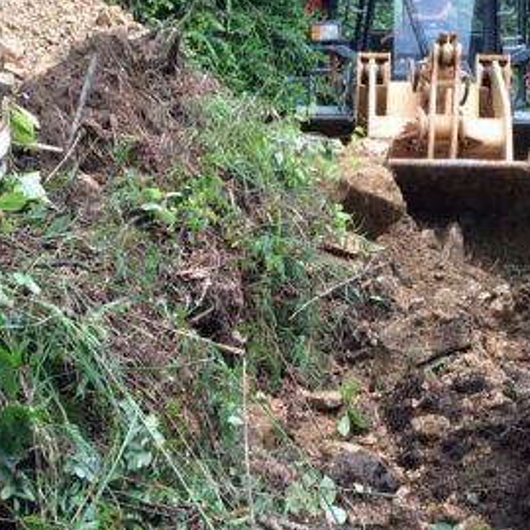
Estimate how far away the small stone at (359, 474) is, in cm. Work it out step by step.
Opposite edges: (327, 469), (400, 481)
Actual size ≈ 28.6 cm
Size in pixels = √((400 − 327)² + (481 − 469)²) = 74 px
Focal length ≈ 1340 px
Distance = focal length × actual size ÷ size in pixels = 1340 × 28.6 ÷ 74 = 517.9 cm
